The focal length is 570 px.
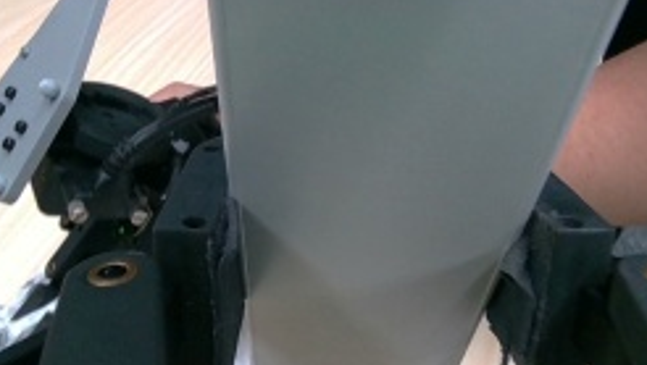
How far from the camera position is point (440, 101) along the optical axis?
0.068 meters

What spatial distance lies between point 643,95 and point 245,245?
0.210m

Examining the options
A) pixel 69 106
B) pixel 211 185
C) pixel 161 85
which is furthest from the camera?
pixel 161 85

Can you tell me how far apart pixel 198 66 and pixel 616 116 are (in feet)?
1.019

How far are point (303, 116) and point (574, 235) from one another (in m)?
0.039

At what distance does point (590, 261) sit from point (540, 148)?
0.018 meters

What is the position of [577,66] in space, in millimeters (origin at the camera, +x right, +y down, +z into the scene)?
(28, -13, 64)

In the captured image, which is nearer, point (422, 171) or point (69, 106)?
point (422, 171)

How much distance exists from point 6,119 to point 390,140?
158 mm

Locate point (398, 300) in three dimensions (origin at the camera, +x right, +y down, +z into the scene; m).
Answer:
(0.012, 0.019, 0.094)

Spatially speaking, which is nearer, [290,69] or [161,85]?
[290,69]

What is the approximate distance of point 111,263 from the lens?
72 millimetres

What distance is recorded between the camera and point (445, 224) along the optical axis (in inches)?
3.21

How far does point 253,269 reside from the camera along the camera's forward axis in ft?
0.303

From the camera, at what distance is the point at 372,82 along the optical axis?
67 mm

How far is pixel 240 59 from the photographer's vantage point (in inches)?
2.59

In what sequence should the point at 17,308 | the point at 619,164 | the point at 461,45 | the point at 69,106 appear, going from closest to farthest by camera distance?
the point at 461,45 < the point at 69,106 < the point at 619,164 < the point at 17,308

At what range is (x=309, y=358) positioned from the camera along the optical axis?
0.112 metres

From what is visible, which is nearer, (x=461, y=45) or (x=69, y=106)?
(x=461, y=45)

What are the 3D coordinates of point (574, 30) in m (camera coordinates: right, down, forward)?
(0.027, -0.016, 0.060)

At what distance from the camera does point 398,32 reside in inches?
2.43

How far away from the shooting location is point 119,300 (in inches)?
2.55
